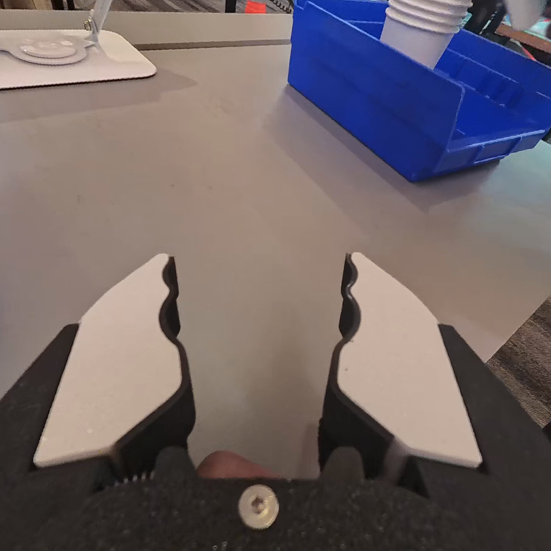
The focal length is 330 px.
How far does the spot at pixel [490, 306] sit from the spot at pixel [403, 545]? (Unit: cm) approximately 27.0 centimeters
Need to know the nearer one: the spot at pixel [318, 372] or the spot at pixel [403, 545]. the spot at pixel [403, 545]
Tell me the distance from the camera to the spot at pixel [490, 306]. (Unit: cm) approximately 26.8 centimeters
